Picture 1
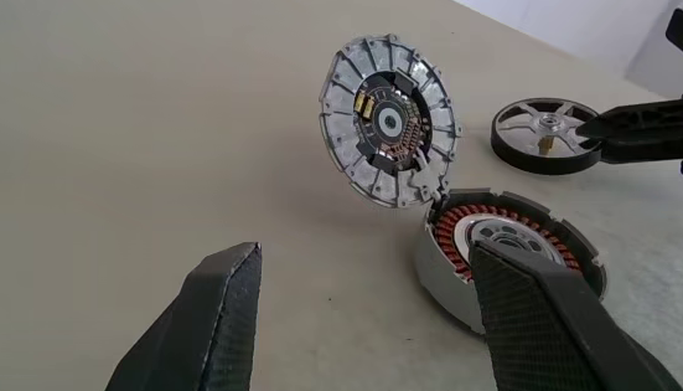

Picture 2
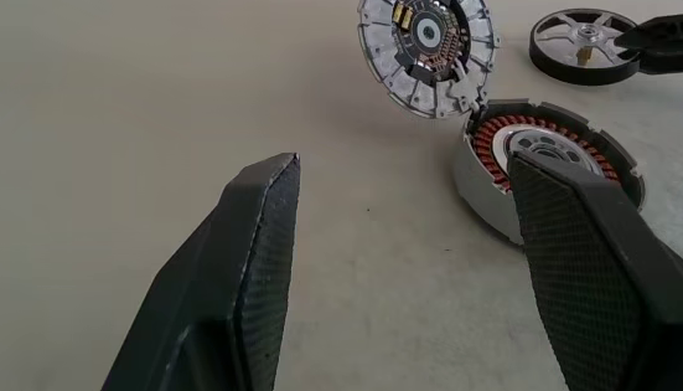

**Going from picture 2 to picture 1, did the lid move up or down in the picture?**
down

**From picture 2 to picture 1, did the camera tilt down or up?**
up

